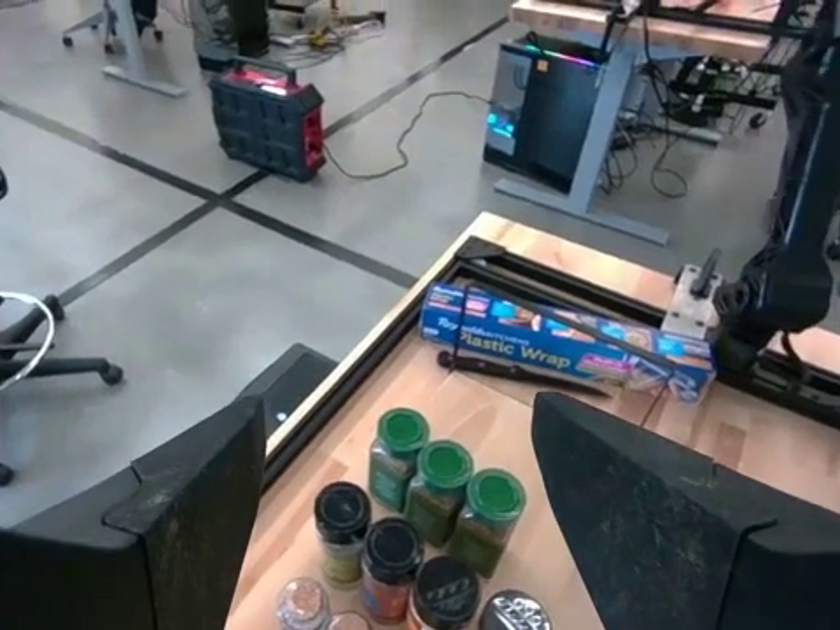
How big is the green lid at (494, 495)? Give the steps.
Actual size ≈ 4.2 cm
Edges: (468, 495), (524, 495)
Size in pixels = 524 - 468 = 56 px
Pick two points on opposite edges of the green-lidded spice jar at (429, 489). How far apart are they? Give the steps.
Actual size ≈ 4.5 cm
Edges: (410, 483), (463, 500)
Size in pixels = √((463 - 410)² + (500 - 483)²) = 56 px
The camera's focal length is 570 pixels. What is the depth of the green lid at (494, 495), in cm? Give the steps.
Distance = focal length · actual size / size in pixels = 570 · 4.2 / 56 = 42.8 cm
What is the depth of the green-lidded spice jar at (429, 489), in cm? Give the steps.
Distance = focal length · actual size / size in pixels = 570 · 4.5 / 56 = 45.8 cm
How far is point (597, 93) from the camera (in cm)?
209.9
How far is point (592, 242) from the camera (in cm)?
225.8
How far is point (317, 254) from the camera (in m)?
2.219
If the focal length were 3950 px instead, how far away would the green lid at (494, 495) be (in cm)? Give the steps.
Distance = focal length · actual size / size in pixels = 3950 · 4.2 / 56 = 296.2 cm
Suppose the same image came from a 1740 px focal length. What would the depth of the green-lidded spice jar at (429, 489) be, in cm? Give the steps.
Distance = focal length · actual size / size in pixels = 1740 · 4.5 / 56 = 139.8 cm
